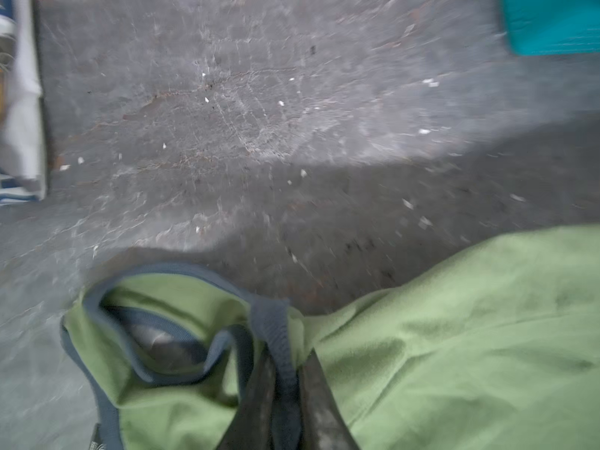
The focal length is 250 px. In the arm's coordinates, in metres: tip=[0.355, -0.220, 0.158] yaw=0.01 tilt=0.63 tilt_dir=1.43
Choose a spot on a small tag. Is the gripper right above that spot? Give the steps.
Small tag: at (96, 436)
Going straight down, the gripper lands at: (284, 361)
Offset right in the image ≈ -0.141 m
Offset up in the image ≈ -0.099 m
Image right, in the arm's axes = (cos(yaw), sin(yaw)) = (cos(0.01), sin(0.01)) = (1.000, 0.010)
Image up, in the arm's axes = (-sin(yaw), cos(yaw)) = (-0.010, 1.000)
Move = offset right × image right + offset up × image up = -0.141 × (1.000, 0.010) + (-0.099) × (-0.010, 1.000) = (-0.140, -0.100) m
Target = tip + move = (0.355, -0.220) + (-0.140, -0.100) = (0.215, -0.320) m
Length of the move = √((-0.140)² + (-0.100)²) = 0.172 m
Lined up (within 0.02 m)? 0.172 ≥ 0.02, so no
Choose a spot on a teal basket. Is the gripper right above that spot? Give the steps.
Teal basket: at (551, 27)
Going straight down, the gripper lands at: (284, 361)
Offset right in the image ≈ 0.272 m
Offset up in the image ≈ 0.241 m
Image right, in the arm's axes = (cos(yaw), sin(yaw)) = (cos(0.01), sin(0.01)) = (1.000, 0.010)
Image up, in the arm's axes = (-sin(yaw), cos(yaw)) = (-0.010, 1.000)
Move = offset right × image right + offset up × image up = 0.272 × (1.000, 0.010) + 0.241 × (-0.010, 1.000) = (0.270, 0.244) m
Target = tip + move = (0.355, -0.220) + (0.270, 0.244) = (0.625, 0.024) m
Length of the move = √(0.270² + 0.244²) = 0.364 m
Lined up (within 0.02 m)? 0.364 ≥ 0.02, so no
